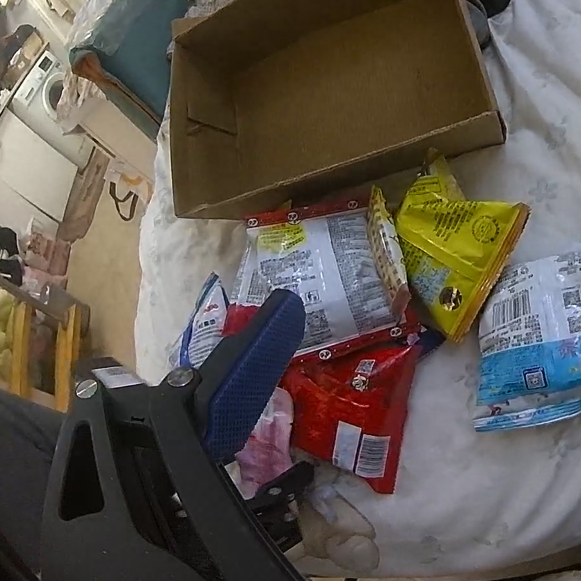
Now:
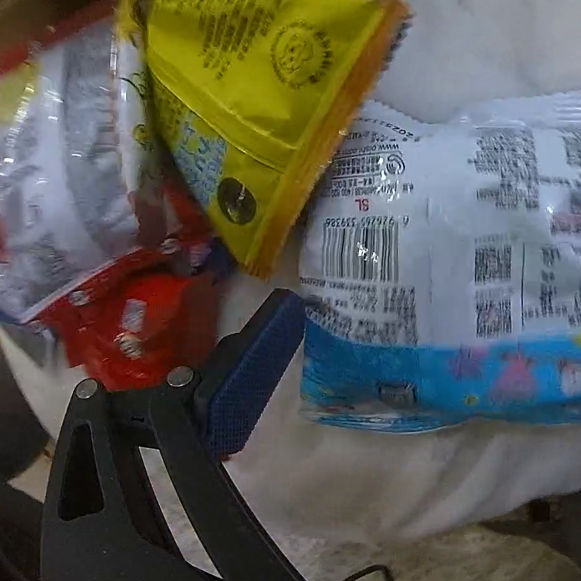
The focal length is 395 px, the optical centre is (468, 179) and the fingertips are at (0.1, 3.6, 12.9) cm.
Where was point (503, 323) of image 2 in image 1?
out of view
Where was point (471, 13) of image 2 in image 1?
[553, 213]
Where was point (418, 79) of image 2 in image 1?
[532, 246]
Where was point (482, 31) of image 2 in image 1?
[560, 221]
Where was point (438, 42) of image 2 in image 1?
[540, 228]
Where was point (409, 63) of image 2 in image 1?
[527, 239]
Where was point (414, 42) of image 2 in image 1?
[529, 229]
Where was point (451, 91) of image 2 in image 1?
[549, 249]
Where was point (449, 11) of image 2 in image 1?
[543, 213]
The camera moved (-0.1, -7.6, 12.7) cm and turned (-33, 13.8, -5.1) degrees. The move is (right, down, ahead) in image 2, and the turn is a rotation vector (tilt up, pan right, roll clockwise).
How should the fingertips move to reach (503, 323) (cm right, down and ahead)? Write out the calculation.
Match in image 1: out of view, so can't triangulate
Estimated depth ~ 9.8 cm
Right of the camera = (x - centre x) * depth / focal length = (503 - 468) * 9.8 / 395 = 0.9 cm
Down from the camera = (y - centre y) * depth / focal length = (323 - 179) * 9.8 / 395 = 3.6 cm
Offset = (right, down, depth) - fingertips = (0.9, 3.6, 9.8) - (0.1, 3.6, 12.9) = (0.8, 0.0, -3.1) cm
Is that point where the fingertips would close? maybe
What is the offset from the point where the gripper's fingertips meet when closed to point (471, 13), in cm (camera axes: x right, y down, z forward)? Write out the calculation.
Match in image 1: (553, 213)
Lens distortion: too large to triangulate
Estimated depth ~ 13.4 cm
Right of the camera ~ 0.1 cm
Down from the camera ~ -6.0 cm
Offset = (right, down, depth) - fingertips = (0.1, -6.0, 13.4) - (0.1, 3.6, 12.9) = (0.0, -9.6, 0.5) cm
Is that point where the fingertips would close? no
